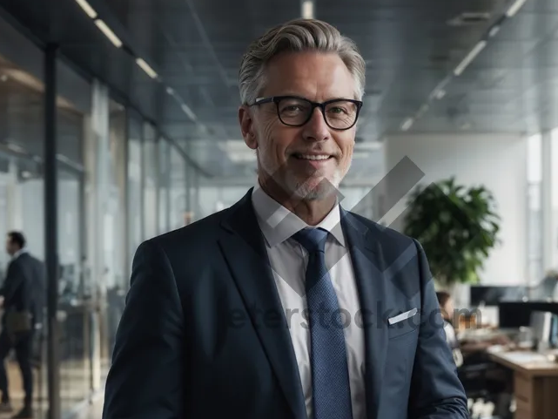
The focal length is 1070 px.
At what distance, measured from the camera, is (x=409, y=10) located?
8.43m

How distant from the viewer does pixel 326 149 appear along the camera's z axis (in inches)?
61.0

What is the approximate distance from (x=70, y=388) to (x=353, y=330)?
373 inches

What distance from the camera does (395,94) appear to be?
531 inches

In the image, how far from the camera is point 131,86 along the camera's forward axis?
40.8ft

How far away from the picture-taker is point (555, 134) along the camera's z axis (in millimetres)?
18268

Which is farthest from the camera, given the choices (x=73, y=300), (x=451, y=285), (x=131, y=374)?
(x=451, y=285)

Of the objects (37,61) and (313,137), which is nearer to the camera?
(313,137)

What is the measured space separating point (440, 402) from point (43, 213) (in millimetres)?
8269

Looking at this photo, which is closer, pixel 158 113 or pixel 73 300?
pixel 73 300

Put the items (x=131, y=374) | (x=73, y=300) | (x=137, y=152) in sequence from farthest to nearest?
1. (x=137, y=152)
2. (x=73, y=300)
3. (x=131, y=374)

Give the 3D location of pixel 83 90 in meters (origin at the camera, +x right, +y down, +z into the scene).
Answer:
(-1.96, -1.20, 10.96)

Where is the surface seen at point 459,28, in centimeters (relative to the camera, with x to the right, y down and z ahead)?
(155, -156, 915)

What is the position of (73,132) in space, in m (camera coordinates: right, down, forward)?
(-1.97, -0.73, 10.47)

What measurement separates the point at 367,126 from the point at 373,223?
621 inches

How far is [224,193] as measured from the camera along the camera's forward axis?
23.6m

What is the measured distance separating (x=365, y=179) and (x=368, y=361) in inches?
544

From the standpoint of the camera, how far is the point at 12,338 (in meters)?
8.30

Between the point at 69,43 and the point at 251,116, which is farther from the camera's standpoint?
the point at 69,43

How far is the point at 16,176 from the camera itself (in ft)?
27.6

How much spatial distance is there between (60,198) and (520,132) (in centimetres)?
1070

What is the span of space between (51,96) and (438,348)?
8.31m

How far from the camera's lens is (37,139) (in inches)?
362
